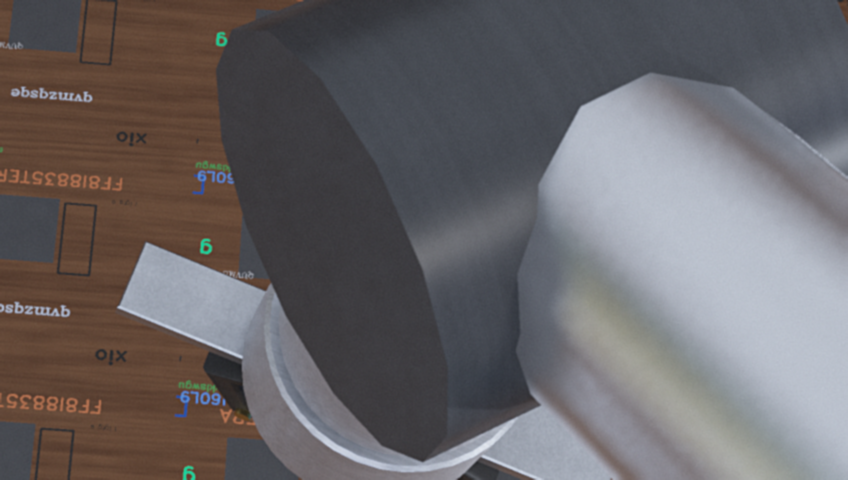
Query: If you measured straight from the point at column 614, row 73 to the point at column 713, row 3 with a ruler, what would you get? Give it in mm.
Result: 25 millimetres.
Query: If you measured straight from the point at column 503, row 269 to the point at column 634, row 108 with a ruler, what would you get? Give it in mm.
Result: 37 millimetres.
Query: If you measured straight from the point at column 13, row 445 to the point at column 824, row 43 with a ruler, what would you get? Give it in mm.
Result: 1681 millimetres.
